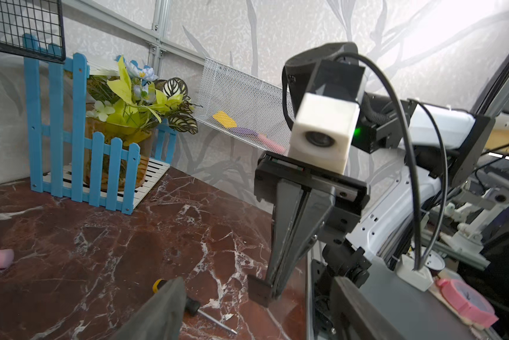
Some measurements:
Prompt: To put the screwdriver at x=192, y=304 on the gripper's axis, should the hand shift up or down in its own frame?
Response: down

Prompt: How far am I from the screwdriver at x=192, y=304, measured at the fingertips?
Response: 30.5 cm

